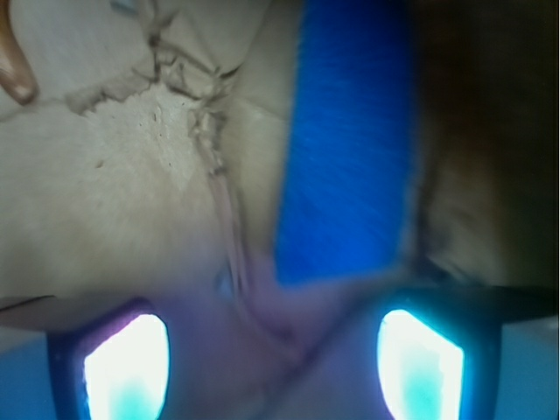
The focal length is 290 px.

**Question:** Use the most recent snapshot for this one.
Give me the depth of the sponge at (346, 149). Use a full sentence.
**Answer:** The z-distance from the camera to the sponge at (346, 149) is 8.6 centimeters.

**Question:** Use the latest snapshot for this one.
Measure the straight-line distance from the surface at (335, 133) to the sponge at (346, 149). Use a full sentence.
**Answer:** Taking depth into account, the surface at (335, 133) and the sponge at (346, 149) are 0.6 centimeters apart.

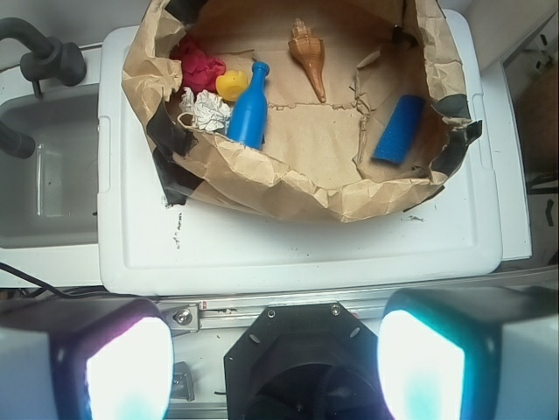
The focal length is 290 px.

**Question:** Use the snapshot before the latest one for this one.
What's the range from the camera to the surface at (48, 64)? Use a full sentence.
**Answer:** By my estimate, the surface at (48, 64) is 8.5 centimeters from the camera.

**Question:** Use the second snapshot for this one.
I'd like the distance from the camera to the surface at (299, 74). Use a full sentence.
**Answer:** The picture puts the surface at (299, 74) at a depth of 29.6 centimeters.

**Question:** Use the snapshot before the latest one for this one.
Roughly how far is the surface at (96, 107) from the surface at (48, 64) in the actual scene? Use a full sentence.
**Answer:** Measured point to point, the surface at (96, 107) and the surface at (48, 64) are 2.1 centimeters apart.

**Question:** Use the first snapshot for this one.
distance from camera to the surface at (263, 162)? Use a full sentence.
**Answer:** The distance between the lens and the surface at (263, 162) is 9.3 centimeters.

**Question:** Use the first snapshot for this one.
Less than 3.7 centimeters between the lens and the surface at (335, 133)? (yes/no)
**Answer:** No

